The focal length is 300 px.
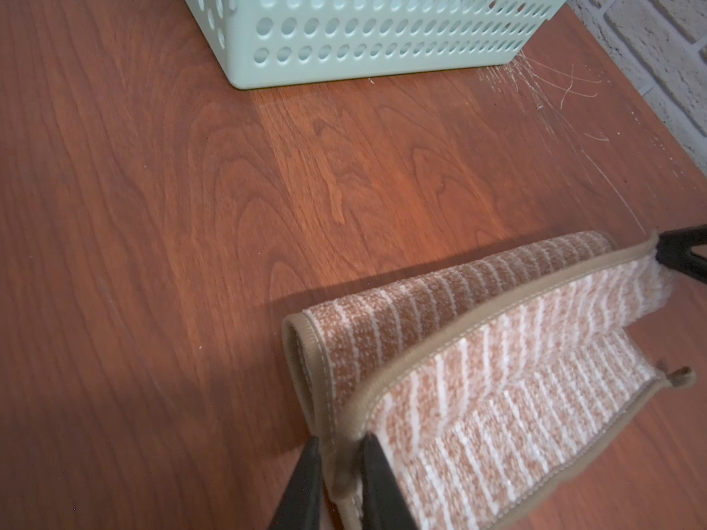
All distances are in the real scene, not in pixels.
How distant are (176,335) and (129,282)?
0.098 feet

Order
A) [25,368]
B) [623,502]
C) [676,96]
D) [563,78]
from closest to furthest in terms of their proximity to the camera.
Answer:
[25,368]
[623,502]
[563,78]
[676,96]

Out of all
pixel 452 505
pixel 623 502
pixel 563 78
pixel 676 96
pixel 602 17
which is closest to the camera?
pixel 452 505

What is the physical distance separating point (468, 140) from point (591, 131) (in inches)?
7.37

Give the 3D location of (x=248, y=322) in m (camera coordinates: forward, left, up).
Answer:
(0.137, 0.049, -0.025)

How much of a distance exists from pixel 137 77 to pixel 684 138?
676mm

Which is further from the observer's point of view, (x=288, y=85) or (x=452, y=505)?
(x=288, y=85)

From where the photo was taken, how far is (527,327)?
0.148 meters

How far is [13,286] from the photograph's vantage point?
0.366 ft

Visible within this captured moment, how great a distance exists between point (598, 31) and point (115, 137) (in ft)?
2.491

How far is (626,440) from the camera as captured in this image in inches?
7.34

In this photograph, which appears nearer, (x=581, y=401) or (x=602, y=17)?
(x=581, y=401)

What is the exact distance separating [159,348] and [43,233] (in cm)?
6.7

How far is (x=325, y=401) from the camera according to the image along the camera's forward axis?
0.372ft

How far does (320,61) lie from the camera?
19.6cm

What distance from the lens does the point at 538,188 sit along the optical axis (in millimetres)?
260

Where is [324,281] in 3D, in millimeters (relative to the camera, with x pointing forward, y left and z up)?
(158, 16, -9)

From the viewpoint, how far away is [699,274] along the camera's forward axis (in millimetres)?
185

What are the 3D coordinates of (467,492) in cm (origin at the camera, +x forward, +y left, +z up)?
(13.1, -5.0, -9.3)

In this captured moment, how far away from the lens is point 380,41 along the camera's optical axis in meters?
0.209

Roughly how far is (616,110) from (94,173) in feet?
1.731

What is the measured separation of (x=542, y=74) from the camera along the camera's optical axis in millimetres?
348
